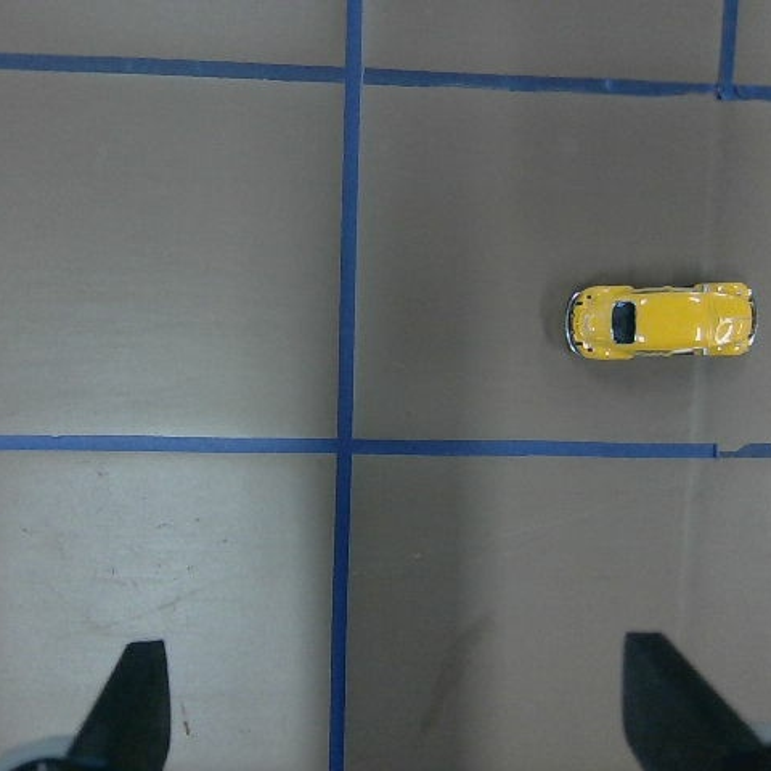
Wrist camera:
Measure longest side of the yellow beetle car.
4.7 inches
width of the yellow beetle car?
1.7 inches
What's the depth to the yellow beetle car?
18.2 inches
